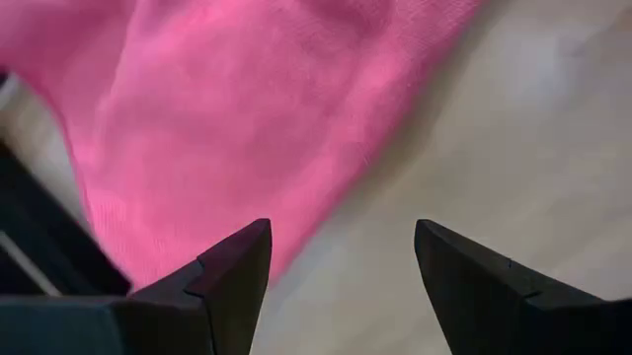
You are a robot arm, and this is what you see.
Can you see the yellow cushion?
No.

